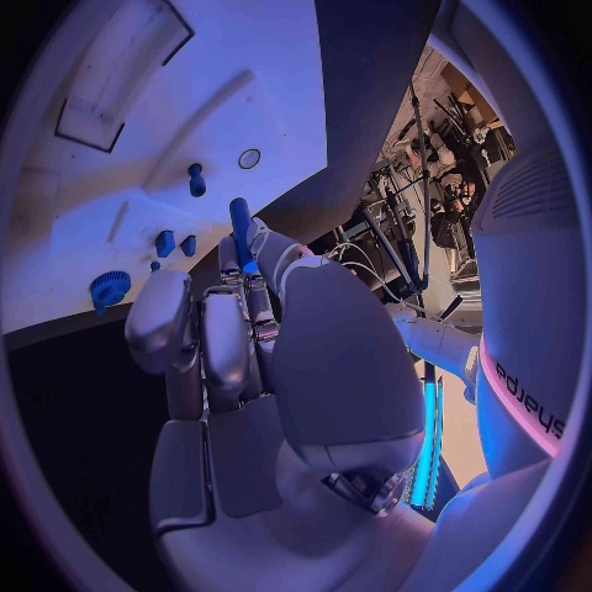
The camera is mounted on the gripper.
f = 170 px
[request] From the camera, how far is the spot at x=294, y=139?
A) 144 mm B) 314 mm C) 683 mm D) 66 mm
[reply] A)
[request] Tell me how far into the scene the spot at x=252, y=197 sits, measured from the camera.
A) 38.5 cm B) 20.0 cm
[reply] B)
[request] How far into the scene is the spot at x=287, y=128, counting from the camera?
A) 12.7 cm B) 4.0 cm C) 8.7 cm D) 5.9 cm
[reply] A)
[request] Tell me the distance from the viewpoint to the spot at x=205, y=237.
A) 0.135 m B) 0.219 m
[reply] B)
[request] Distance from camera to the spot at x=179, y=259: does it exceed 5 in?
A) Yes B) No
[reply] A)
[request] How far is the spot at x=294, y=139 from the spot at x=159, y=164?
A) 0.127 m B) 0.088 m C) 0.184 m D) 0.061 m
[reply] A)
